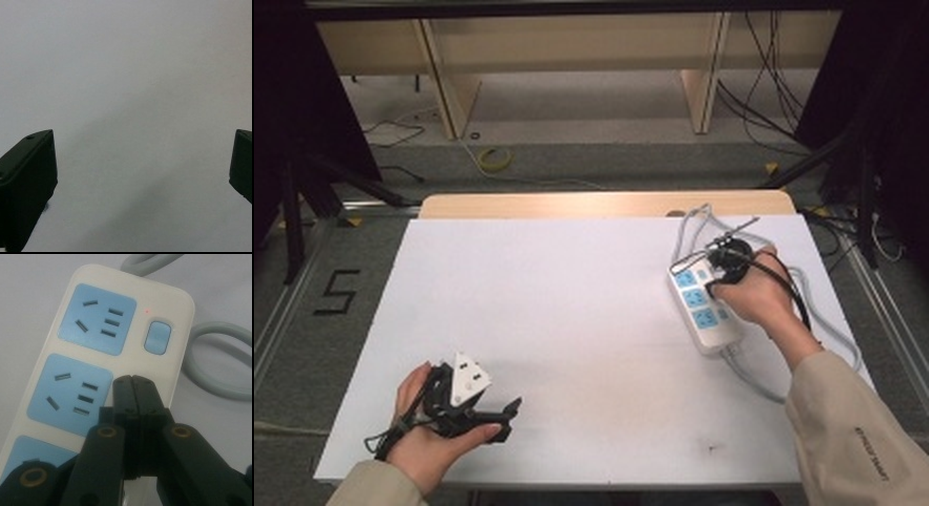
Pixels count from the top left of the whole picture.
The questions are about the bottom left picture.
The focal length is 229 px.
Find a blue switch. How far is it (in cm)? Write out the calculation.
Position in the image: (158, 336)
Edges: (147, 334), (168, 341)
Apparent size = √((168 - 147)² + (341 - 334)²) = 22 px
Real size ≈ 1.2 cm
Depth = focal length × real size / apparent size = 229 × 1.2 / 22 = 12.5 cm
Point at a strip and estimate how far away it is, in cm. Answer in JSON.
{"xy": [163, 370], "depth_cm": 11.6}
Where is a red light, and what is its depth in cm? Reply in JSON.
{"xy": [146, 311], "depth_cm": 12.2}
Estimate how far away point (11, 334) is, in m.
0.148
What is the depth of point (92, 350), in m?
0.116
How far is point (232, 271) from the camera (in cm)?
16.1
